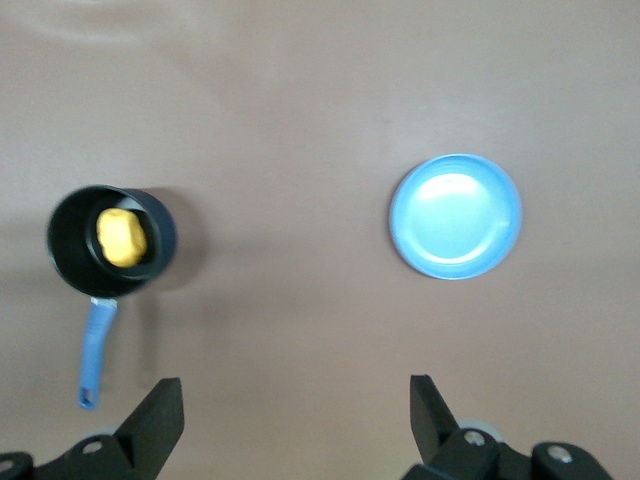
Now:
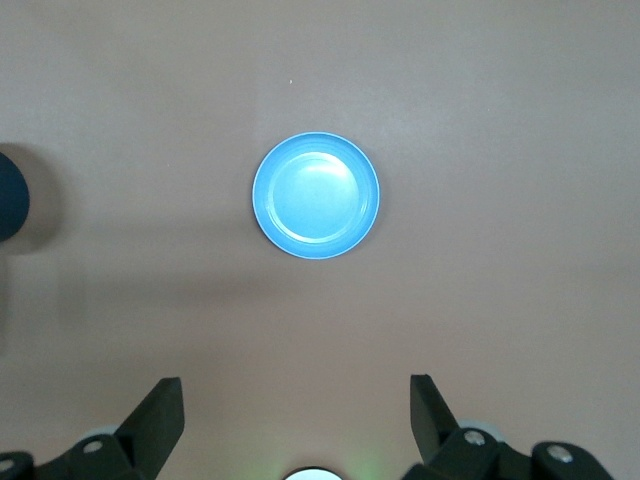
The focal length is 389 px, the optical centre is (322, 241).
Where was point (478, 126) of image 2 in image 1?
[616, 134]
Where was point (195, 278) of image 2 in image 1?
[334, 305]
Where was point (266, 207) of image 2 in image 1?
[405, 230]
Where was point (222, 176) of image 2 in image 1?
[359, 203]
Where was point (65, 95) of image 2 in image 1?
[210, 138]
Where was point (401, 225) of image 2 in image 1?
[539, 239]
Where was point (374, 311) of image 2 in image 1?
[514, 328]
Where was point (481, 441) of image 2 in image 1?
on the gripper
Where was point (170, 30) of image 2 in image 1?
[307, 69]
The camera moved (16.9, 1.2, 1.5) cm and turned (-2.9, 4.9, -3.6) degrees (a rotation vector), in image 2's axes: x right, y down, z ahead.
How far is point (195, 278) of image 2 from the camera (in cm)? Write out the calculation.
Same point in image 1: (334, 305)
Lens distortion: small
Corrected for the turn = (334, 305) rotated by (2.9, -4.9, 3.6) degrees = (297, 285)
Shift in x = 297 - 195 = 102 px
Pixels from centre = 297 - 322 = -25 px
Depth = (focal length * move right - pixels from centre * move ahead) / shift = (389 * 16.9 - (-25) * 1.5) / 102 = (6574.1 - (-37.5)) / 102 = 6611.6 / 102 = 64.8 cm
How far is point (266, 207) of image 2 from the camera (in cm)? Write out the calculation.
Same point in image 1: (405, 230)
Lens distortion: small
Corrected for the turn = (405, 230) rotated by (2.9, -4.9, 3.6) degrees = (372, 215)
Shift in x = 372 - 266 = 106 px
Pixels from centre = 372 - 322 = 50 px
Depth = (focal length * move right - pixels from centre * move ahead) / shift = (389 * 16.9 - 50 * 1.5) / 106 = (6574.1 - 75) / 106 = 6499.1 / 106 = 61.3 cm
